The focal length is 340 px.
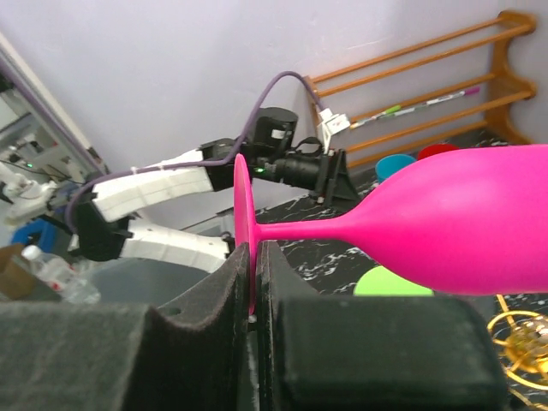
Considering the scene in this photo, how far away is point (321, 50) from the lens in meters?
0.77

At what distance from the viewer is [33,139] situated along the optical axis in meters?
0.73

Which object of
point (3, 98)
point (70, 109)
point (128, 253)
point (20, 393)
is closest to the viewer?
point (20, 393)

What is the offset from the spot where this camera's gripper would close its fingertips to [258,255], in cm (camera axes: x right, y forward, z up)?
(0.2, -1.5, -0.2)

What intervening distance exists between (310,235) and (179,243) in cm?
50.0

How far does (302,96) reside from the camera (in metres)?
0.83

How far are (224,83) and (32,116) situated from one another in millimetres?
408

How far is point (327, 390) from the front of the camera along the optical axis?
0.110 ft

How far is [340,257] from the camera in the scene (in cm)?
77.0

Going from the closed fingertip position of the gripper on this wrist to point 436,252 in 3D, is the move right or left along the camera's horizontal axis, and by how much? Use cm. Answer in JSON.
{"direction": "right", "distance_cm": 8.2}

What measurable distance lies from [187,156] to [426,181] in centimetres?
45.0

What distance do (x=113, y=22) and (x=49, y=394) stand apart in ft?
2.64

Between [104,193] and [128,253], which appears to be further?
[128,253]

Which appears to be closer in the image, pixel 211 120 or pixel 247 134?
pixel 247 134

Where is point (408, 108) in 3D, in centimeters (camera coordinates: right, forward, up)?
(33.3, 83.7, 25.1)

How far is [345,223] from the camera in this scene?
16.5 cm

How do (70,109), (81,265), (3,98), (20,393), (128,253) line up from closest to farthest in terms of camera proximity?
(20,393) < (128,253) < (3,98) < (70,109) < (81,265)

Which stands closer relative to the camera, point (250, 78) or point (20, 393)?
point (20, 393)

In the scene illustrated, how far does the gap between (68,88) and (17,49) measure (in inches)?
4.13

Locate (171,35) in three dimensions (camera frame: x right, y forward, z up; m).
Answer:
(-0.215, 0.699, 0.362)

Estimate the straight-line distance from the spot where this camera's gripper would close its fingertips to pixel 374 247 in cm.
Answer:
5.8

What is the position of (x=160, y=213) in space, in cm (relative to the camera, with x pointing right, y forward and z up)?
(-32.8, 96.8, -1.4)

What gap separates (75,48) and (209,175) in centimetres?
43.5

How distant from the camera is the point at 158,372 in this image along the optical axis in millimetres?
42

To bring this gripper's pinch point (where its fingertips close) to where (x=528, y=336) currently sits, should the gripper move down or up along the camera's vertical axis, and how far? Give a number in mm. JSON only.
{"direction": "down", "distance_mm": 184}

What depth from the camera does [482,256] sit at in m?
0.15

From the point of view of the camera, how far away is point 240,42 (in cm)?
73.1
